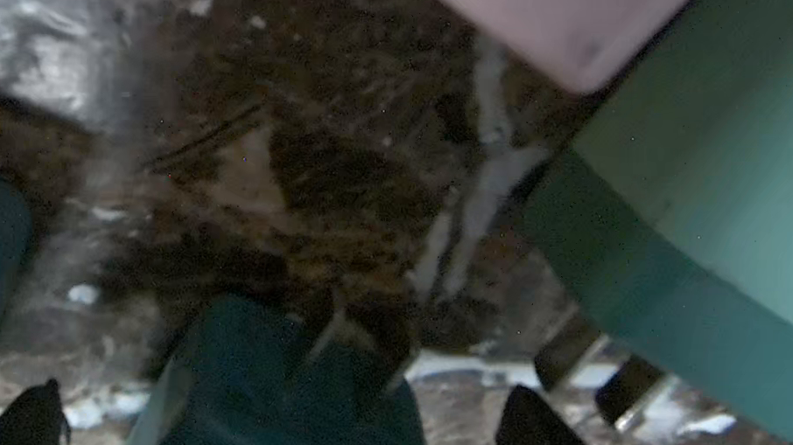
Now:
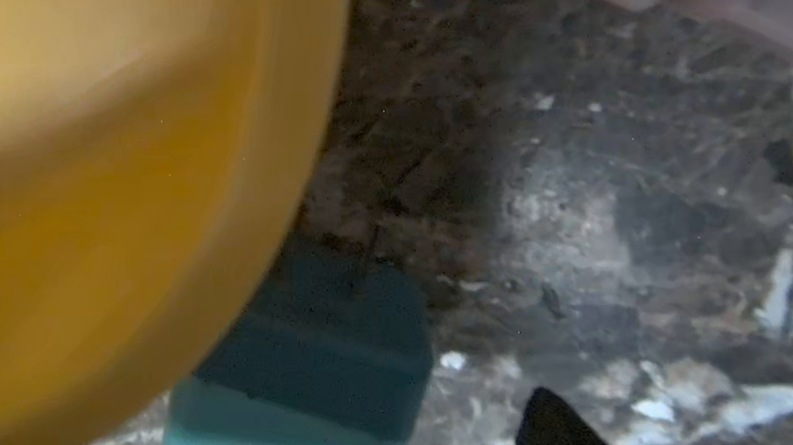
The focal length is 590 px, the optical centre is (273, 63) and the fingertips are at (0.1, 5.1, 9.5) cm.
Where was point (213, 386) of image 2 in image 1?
out of view
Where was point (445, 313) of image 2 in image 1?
[73, 242]
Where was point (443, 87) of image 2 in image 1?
out of view
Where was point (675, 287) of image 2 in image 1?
[328, 239]
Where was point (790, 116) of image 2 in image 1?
[467, 68]
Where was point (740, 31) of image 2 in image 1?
out of view
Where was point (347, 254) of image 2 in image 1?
out of view
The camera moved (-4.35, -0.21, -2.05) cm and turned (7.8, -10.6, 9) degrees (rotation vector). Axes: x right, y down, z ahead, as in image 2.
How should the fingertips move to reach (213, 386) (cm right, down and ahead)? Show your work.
In image 1: out of view, so can't triangulate
Depth by eye: about 9.7 cm
Right of the camera: about -1.0 cm
Down from the camera: about 4.9 cm
Offset = (right, down, depth) - fingertips = (-1.0, 4.9, 9.7) - (0.1, 5.1, 9.5) = (-1.1, -0.2, 0.2) cm
Would closing now pinch that exact spot? yes
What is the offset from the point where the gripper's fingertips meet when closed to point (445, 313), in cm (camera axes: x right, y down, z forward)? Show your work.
In image 1: (73, 242)
Lens distortion: small
With the camera's turn undone = (73, 242) rotated by (-7.8, 10.6, -9) degrees = (218, 346)
Shift in x = 218 - 445 = -227 px
Pixels from centre = 218 - 273 = -55 px
Depth = (focal length * move right - pixels from centre * move ahead) / shift = (590 * (-4.35) - (-55) * (-2.05)) / (-227) = (-2566.5 - 112.75) / (-227) = -2679.25 / (-227) = 11.8 cm
Right of the camera: about 3.4 cm
Down from the camera: about 4.7 cm
Offset = (right, down, depth) - fingertips = (3.4, 4.7, 11.8) - (0.1, 5.1, 9.5) = (3.3, -0.4, 2.3) cm
Would closing now pinch that exact spot? no
